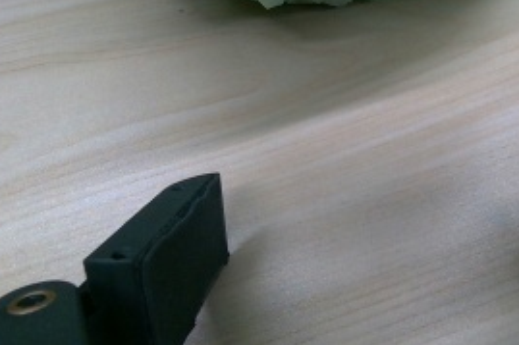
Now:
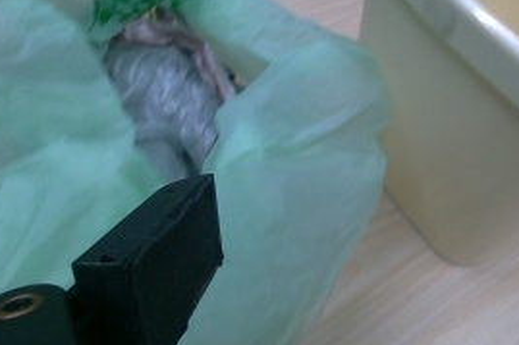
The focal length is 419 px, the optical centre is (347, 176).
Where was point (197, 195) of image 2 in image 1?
on the gripper
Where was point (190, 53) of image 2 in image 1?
out of view
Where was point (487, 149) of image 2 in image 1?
out of view
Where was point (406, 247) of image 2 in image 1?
out of view
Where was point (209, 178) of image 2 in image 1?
on the gripper
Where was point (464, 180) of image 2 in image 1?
out of view
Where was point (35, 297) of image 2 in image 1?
on the gripper
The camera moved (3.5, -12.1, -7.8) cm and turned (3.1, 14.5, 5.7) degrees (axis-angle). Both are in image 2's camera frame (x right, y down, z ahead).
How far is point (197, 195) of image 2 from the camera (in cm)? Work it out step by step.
Same point in image 1: it moves with the camera, so can't triangulate
Depth by eye ≈ 8.7 cm
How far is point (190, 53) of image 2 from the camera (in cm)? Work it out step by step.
Same point in image 1: out of view, so can't triangulate
Depth by eye ≈ 20.6 cm
